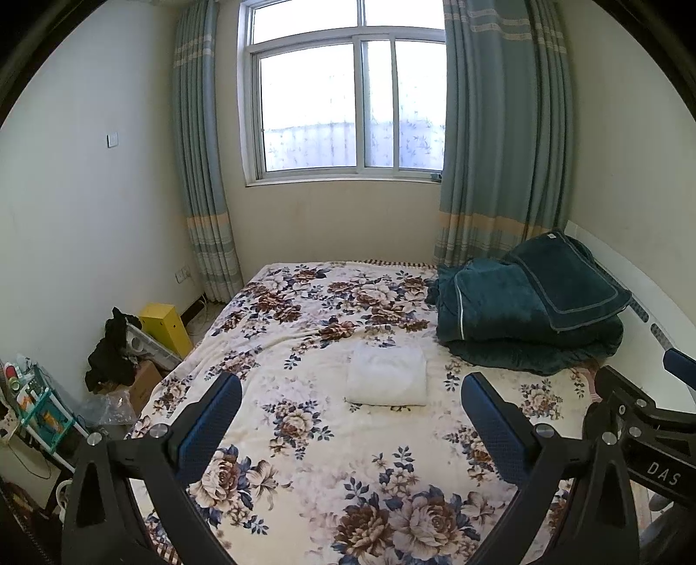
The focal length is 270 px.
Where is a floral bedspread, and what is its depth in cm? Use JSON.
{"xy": [305, 443], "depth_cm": 65.8}
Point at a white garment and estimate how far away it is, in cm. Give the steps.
Pixel: (387, 375)
Opposite edges: (347, 373), (426, 375)
Span in the image = sqrt((426 - 347)**2 + (375 - 373)**2) = 79 px
Real span ~ 27.4 cm
Distance from the camera = focal length * real span / span in the image = 270 * 27.4 / 79 = 93.6 cm
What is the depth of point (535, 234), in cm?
134.2
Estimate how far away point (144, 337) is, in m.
1.179
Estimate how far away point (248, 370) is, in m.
0.892
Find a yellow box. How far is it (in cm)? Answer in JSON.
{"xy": [168, 326], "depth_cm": 139.7}
